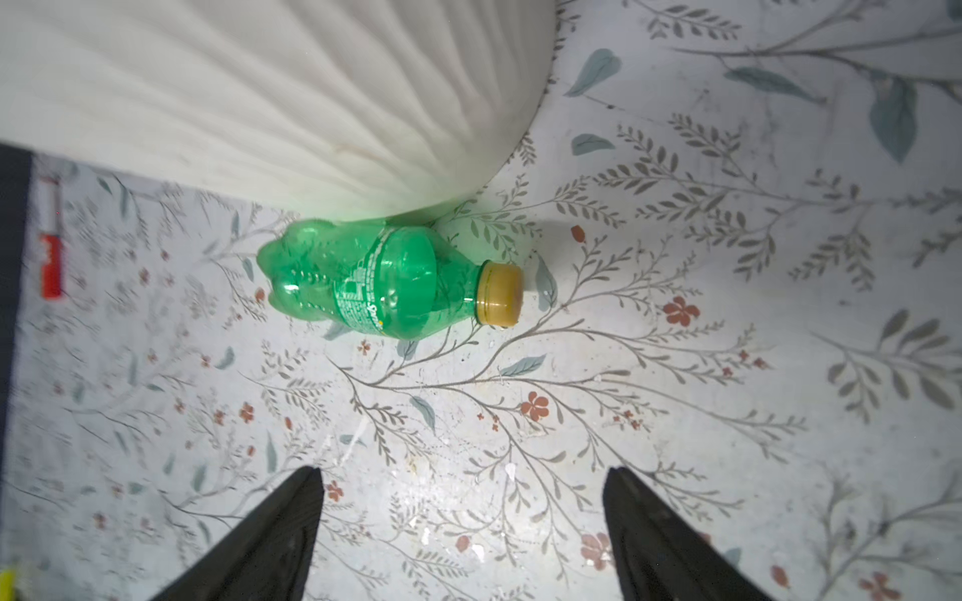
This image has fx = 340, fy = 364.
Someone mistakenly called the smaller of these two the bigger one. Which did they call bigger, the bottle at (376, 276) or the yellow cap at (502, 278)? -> the yellow cap
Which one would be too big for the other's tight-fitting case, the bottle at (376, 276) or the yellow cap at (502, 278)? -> the bottle
